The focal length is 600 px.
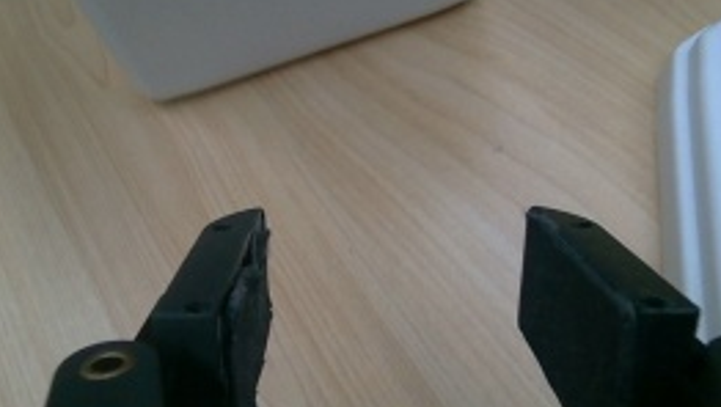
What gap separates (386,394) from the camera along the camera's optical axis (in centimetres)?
18.2

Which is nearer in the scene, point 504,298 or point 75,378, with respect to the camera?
point 75,378

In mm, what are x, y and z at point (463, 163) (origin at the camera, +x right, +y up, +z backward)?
(38, 15, -222)

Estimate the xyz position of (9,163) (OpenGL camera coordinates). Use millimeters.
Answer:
(-146, 17, -244)

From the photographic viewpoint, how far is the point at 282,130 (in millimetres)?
238

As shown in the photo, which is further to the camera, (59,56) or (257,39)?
(59,56)

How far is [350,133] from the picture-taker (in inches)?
9.23

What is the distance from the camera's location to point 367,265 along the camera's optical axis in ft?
0.673

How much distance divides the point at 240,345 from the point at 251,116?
6.97 inches

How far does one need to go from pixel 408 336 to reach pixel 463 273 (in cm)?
2.9

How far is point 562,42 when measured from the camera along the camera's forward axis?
24.7cm

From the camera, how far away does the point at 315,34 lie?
242 mm

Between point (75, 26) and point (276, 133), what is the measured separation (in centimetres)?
12.6

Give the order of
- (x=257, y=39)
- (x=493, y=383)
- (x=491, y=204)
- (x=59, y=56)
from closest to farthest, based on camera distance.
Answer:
(x=493, y=383) < (x=491, y=204) < (x=257, y=39) < (x=59, y=56)

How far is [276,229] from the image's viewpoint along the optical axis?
0.707ft

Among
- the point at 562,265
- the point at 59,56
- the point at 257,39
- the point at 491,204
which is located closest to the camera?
the point at 562,265

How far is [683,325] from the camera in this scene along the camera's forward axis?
70 mm

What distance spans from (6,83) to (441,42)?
19.7cm

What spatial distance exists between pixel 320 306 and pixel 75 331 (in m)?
0.086

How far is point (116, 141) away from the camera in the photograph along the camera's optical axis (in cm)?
24.4

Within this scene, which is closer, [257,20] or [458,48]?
[257,20]

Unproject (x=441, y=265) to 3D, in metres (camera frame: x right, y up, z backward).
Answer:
(0.027, -0.021, -0.202)

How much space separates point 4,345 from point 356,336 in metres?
0.123
